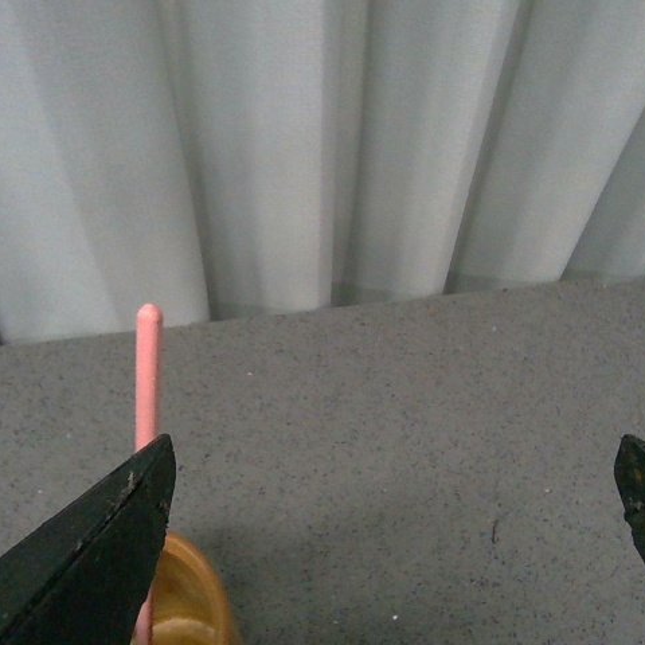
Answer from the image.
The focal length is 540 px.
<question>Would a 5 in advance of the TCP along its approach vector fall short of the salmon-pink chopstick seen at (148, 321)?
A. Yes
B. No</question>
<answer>B. No</answer>
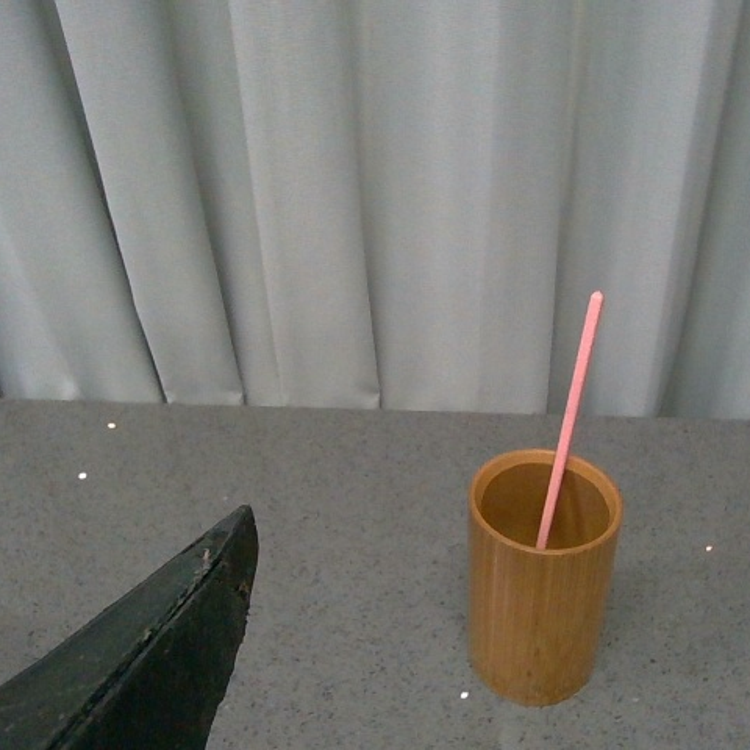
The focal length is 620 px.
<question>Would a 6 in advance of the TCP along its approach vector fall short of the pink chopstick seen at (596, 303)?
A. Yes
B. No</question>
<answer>A. Yes</answer>
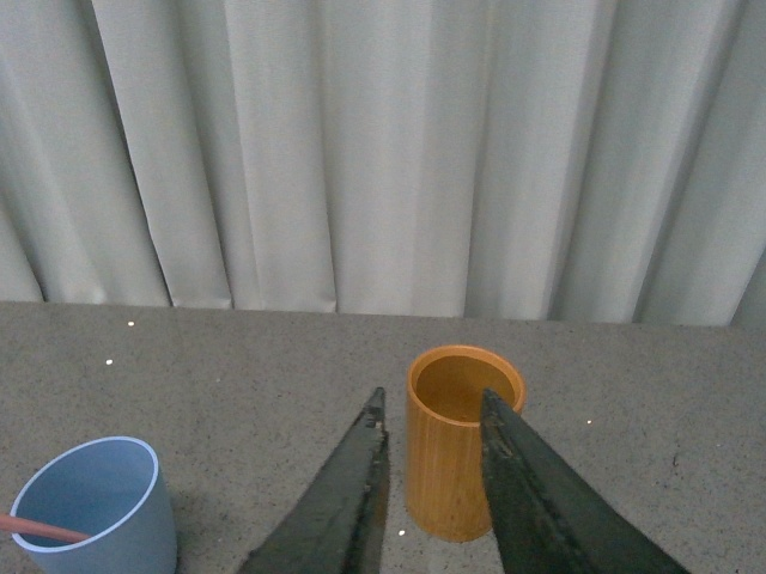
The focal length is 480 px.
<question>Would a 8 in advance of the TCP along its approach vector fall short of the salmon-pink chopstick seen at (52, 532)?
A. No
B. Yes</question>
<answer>A. No</answer>
